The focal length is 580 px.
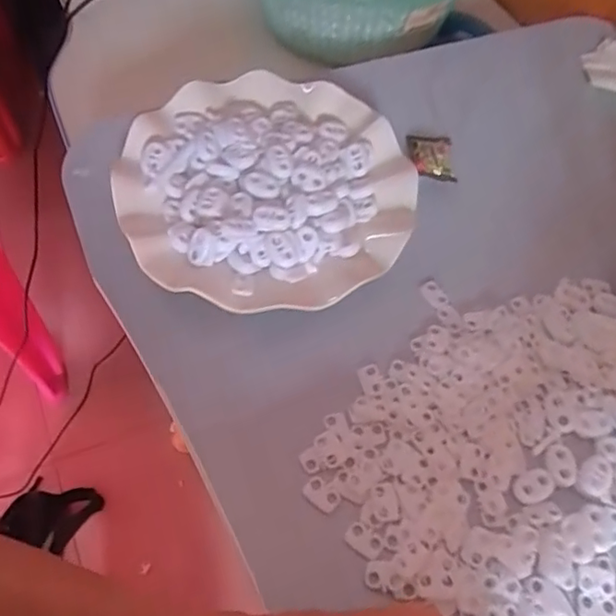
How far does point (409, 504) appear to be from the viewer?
289mm

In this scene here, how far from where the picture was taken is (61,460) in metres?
1.031

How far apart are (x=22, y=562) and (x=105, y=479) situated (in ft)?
2.609

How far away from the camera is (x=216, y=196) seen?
0.346m

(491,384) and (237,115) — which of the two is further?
(237,115)

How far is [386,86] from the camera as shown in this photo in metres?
0.446

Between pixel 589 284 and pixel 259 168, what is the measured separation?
0.218 meters

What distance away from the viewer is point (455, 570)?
275 mm

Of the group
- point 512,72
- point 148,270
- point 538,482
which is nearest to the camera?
point 538,482

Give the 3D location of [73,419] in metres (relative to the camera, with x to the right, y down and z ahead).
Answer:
(-0.428, 0.203, 1.066)

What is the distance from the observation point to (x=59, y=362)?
3.633 feet

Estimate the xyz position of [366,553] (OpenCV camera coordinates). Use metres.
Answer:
(0.028, 0.118, 0.280)

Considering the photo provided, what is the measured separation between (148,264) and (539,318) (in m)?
0.230

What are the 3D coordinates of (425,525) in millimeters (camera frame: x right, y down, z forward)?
(57, 105, 282)

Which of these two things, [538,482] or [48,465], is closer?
[538,482]

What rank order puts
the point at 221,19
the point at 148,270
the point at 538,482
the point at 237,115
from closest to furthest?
the point at 538,482
the point at 148,270
the point at 237,115
the point at 221,19

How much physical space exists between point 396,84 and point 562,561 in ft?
1.116

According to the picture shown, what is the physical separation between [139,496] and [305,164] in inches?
32.08

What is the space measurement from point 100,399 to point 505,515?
929 mm

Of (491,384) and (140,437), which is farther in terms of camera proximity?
(140,437)

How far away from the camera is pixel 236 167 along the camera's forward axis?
36.0 cm

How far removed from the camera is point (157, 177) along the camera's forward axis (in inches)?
14.05

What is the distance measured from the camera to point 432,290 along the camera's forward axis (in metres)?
0.355
